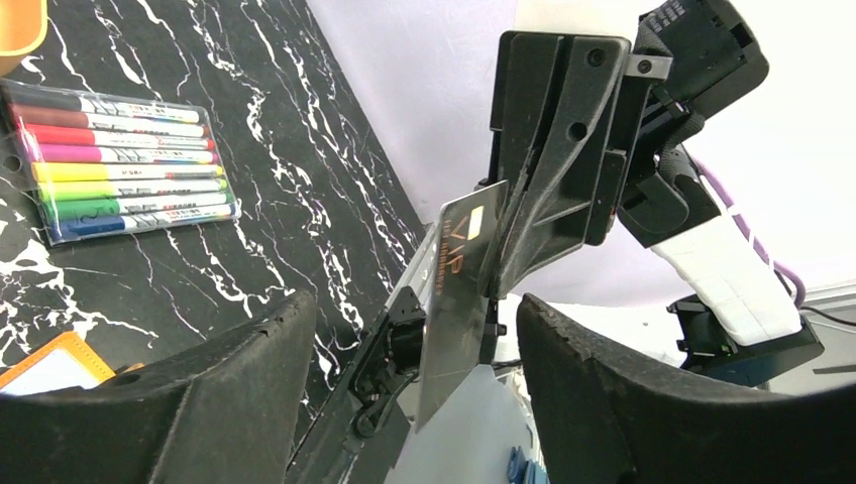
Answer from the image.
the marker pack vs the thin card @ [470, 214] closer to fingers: the thin card
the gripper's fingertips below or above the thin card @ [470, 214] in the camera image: below
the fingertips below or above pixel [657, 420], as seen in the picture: above
